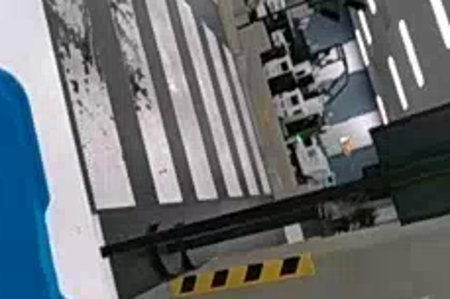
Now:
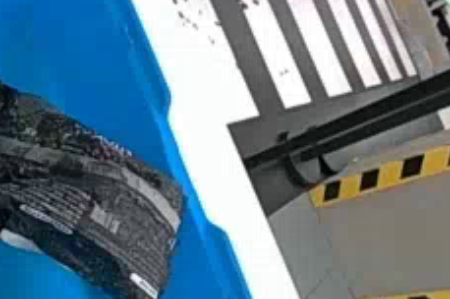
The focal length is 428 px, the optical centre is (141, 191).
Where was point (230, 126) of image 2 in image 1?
[105, 212]
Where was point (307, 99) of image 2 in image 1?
[179, 198]
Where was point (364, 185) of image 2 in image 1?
[215, 283]
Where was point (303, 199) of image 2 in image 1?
[163, 288]
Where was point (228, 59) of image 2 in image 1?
[116, 152]
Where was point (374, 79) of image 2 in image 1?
[237, 191]
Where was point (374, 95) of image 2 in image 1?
[235, 205]
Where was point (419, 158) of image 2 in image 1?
[259, 266]
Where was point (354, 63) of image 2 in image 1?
[223, 175]
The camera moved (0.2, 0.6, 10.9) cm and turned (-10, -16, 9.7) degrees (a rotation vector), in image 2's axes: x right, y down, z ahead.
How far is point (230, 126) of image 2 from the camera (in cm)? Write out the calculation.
Match in image 1: (105, 212)
Lens distortion: small
Corrected for the turn = (105, 212) rotated by (10, 16, -9.7) degrees = (223, 132)
Parallax in x = 223 - 230 = -7 px, too small to triangulate
Estimated depth ~ 190.9 cm
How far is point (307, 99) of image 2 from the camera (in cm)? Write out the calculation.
Match in image 1: (179, 198)
Lens distortion: small
Corrected for the turn = (179, 198) rotated by (10, 16, -9.7) degrees = (301, 103)
Parallax in x = 301 - 307 = -6 px, too small to triangulate
Estimated depth ~ 259.0 cm
